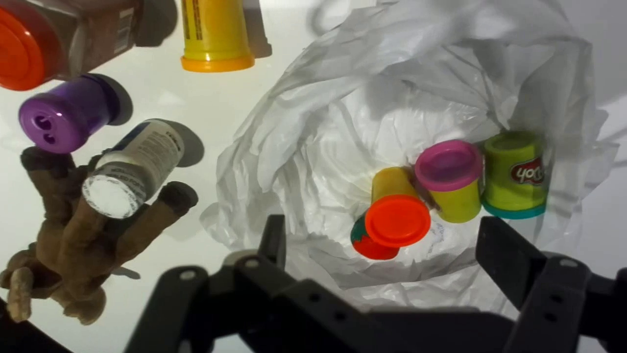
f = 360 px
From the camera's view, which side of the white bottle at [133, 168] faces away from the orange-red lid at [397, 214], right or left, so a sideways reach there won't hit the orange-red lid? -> left
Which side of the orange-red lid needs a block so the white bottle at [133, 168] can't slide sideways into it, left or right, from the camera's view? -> left
